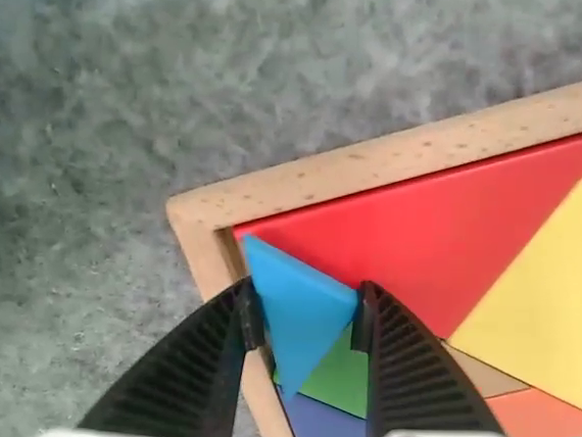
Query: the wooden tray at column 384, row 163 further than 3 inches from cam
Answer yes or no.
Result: Yes.
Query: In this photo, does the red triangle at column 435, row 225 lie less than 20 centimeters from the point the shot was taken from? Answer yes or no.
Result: Yes.
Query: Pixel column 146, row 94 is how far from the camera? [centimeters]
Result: 10.9
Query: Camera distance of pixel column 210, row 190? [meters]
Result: 0.116
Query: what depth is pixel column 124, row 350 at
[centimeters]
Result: 13.7
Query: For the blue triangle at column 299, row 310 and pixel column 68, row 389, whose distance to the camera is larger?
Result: pixel column 68, row 389
